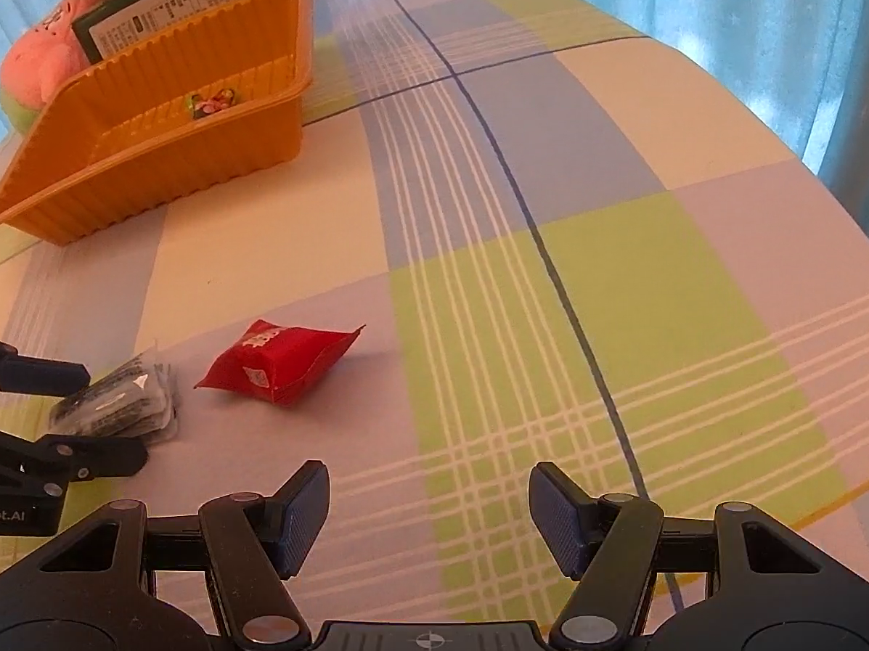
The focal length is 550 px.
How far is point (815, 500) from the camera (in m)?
0.153
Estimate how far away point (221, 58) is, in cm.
40.7
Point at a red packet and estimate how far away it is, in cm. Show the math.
Location: (275, 363)
Endpoints: (276, 404), (282, 326)
Apparent span = sqrt((282 - 276)^2 + (404 - 326)^2) = 78 px
Actual span: about 3.1 cm
Distance = focal length * actual span / apparent span = 550 * 3.1 / 78 = 21.9 cm
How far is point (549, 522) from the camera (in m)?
0.114
